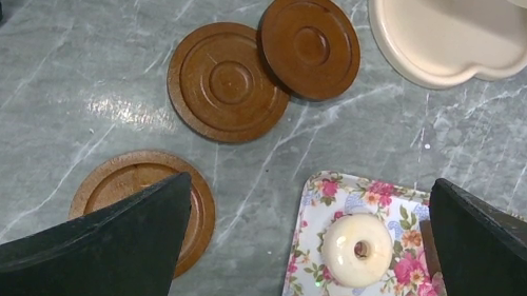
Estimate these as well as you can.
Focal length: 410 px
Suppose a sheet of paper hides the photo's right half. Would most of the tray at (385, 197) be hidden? yes
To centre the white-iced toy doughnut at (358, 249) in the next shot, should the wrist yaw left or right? right
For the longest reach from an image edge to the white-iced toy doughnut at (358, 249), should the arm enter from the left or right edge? left
